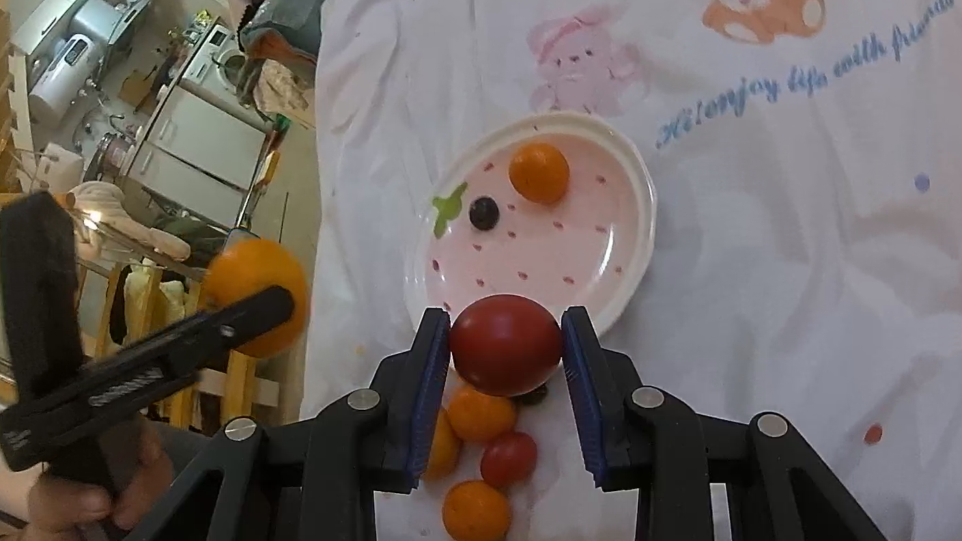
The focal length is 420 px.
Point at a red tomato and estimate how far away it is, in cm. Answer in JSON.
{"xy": [506, 351], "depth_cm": 10.6}
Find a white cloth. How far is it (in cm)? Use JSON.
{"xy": [830, 237], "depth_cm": 17.6}
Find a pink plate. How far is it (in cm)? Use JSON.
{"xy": [571, 292], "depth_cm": 27.0}
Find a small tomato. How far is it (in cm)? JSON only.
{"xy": [509, 458], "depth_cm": 21.8}
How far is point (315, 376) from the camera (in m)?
0.351
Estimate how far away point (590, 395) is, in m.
0.078
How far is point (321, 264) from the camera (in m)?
0.422
